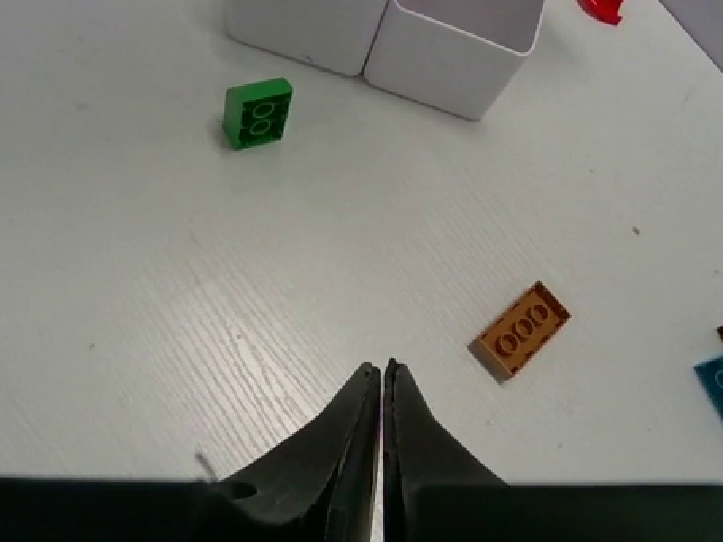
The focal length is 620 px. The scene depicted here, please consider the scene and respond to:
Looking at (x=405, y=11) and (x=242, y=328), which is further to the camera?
(x=405, y=11)

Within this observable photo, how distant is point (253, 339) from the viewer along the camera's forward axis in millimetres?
343

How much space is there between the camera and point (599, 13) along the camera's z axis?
535 millimetres

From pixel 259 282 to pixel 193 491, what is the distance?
32.8cm

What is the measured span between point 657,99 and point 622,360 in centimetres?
24.8

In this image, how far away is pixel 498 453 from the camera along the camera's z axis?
0.35m

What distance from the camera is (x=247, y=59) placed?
0.42 m

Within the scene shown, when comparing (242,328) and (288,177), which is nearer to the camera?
(242,328)

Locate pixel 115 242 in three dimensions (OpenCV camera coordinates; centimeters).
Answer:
(-13.2, -1.5, 34.7)

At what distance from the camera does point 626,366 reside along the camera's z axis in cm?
39.8

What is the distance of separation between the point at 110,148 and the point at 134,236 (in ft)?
0.19

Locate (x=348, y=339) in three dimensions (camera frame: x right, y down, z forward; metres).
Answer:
(-0.007, 0.039, 0.357)

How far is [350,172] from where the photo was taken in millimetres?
405

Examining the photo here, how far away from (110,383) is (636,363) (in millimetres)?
320

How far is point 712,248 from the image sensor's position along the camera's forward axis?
46.3cm

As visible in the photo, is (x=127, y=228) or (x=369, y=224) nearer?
(x=127, y=228)

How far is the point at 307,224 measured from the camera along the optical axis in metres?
0.38

